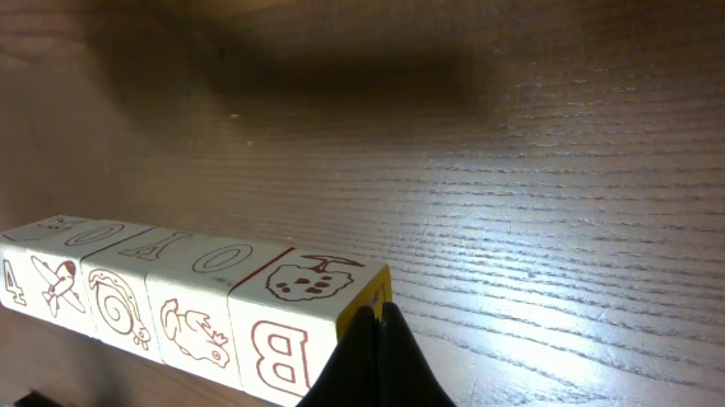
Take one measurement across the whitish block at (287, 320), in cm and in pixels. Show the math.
Real size ≈ 4.1 cm
Edges: (240, 371), (348, 258)
Size in the image = √((348 - 240)² + (371 - 258)²) = 156 px
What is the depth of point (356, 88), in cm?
18.8
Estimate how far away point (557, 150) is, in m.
0.155
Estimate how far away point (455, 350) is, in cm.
20.0
